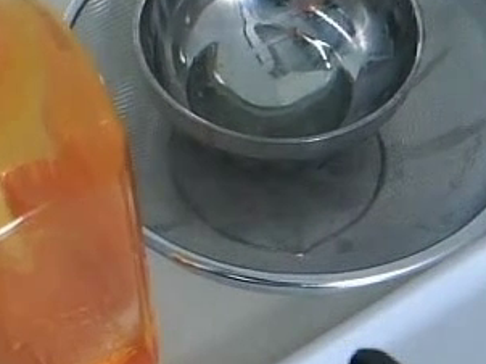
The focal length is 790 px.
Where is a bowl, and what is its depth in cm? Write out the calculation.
Pixel: (280, 31)
Endpoints: (137, 42), (420, 42)
Size in the image = 420 - 137 = 283 px
True size ≈ 13.5 cm
Distance = focal length · true size / size in the image = 790 · 13.5 / 283 = 37.7 cm
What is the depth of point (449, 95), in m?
0.395
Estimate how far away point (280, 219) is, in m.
0.390
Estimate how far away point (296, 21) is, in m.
0.414
